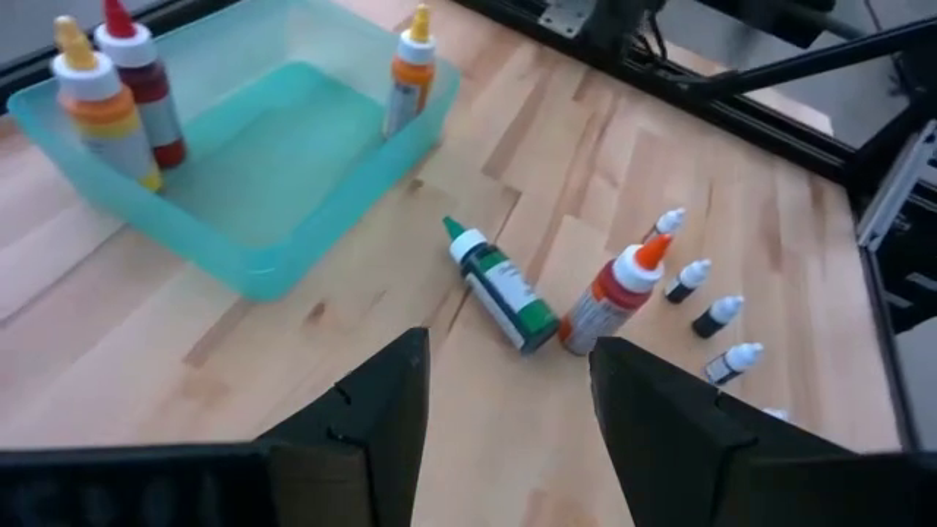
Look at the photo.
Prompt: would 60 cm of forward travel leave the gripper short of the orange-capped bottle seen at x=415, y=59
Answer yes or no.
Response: no

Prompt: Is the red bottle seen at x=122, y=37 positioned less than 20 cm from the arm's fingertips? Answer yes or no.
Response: no

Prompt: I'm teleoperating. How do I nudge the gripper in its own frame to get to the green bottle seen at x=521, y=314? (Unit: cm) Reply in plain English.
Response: The fingertips will meet the green bottle seen at x=521, y=314 after a gripper-frame move of 2.2 cm right, 8.2 cm down and 19.1 cm forward.

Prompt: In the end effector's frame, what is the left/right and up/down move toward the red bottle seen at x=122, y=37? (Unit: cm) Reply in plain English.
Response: To line the gripper up with the red bottle seen at x=122, y=37 in its own frame, it should move 21.7 cm left and 8.9 cm up.

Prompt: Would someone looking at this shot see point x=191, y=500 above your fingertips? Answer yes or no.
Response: No.

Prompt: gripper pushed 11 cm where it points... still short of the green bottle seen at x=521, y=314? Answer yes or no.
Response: yes

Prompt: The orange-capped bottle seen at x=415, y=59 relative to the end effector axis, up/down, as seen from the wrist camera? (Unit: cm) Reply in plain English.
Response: To bring the jaws onto the orange-capped bottle seen at x=415, y=59 vertically in the wrist view, the gripper should travel 8.2 cm up.

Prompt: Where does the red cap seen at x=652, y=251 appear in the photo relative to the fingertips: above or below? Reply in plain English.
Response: In the photo, the red cap seen at x=652, y=251 is above the fingertips.

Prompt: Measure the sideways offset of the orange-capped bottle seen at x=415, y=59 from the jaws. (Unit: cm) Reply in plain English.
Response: The side-to-side move that centers the gripper on the orange-capped bottle seen at x=415, y=59 is 5.5 cm left.

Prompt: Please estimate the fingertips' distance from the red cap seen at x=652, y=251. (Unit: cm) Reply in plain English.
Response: From the end effector fingertips to the red cap seen at x=652, y=251 it is 19.0 cm.

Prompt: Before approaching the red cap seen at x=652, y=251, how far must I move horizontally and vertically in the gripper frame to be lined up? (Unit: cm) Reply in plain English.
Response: To center the red cap seen at x=652, y=251 on the tool axis, the gripper moves 9.3 cm right and 2.9 cm down.

